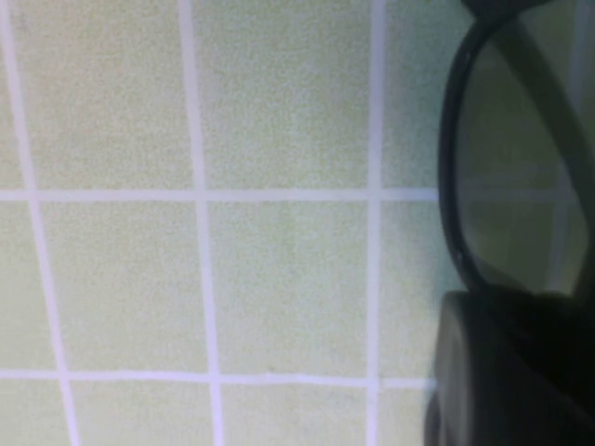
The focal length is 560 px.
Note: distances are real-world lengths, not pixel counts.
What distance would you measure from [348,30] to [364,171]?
0.033 meters

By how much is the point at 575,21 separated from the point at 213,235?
98 mm

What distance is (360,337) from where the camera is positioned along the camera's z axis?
15.1cm

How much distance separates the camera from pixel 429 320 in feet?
0.488

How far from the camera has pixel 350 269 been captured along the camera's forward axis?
0.146m

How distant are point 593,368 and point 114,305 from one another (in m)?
0.113

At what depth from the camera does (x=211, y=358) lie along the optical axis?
155 mm

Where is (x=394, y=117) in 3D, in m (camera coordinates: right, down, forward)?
(0.024, -0.028, 0.134)

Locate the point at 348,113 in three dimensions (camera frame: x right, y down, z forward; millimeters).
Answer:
(13, -29, 135)

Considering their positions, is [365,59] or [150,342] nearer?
[365,59]

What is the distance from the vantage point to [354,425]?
0.521ft

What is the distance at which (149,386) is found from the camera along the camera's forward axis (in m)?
0.159

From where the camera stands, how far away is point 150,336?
0.506 ft

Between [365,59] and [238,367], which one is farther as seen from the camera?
[238,367]

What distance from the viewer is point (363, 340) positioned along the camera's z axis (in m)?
0.151

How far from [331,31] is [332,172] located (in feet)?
0.107

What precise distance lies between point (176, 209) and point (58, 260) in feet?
0.115

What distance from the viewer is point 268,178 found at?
0.140 metres

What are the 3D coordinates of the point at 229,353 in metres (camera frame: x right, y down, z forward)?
(-0.018, 0.032, 0.154)

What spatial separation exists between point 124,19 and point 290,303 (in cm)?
8.0
